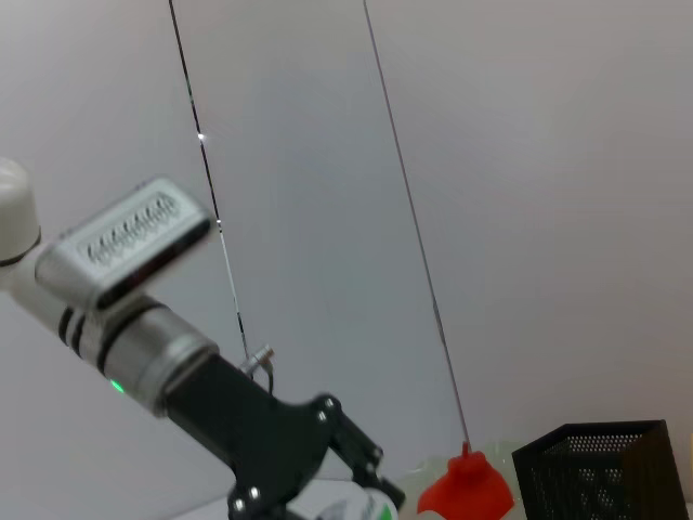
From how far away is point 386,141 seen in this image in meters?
0.782

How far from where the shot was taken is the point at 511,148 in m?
0.658

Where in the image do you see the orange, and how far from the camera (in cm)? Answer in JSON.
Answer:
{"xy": [466, 490], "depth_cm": 57.2}

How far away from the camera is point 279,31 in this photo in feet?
2.954

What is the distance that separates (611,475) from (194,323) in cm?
72.8

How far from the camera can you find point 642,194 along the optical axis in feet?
1.865

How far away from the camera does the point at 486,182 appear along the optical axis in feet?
2.242

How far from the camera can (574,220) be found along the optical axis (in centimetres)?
61.7

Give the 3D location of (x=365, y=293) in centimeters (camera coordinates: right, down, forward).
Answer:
(1.5, 4.0, 83.7)

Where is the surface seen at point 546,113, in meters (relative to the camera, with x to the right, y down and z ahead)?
(0.182, -0.141, 0.625)

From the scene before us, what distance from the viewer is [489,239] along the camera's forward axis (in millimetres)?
689

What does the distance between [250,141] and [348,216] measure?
0.230 meters

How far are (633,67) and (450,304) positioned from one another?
0.306 meters

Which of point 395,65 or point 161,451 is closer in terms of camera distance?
point 395,65

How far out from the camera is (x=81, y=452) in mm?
867

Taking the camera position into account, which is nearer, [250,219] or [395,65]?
[395,65]

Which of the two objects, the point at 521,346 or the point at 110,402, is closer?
the point at 521,346

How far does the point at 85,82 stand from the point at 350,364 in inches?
22.00
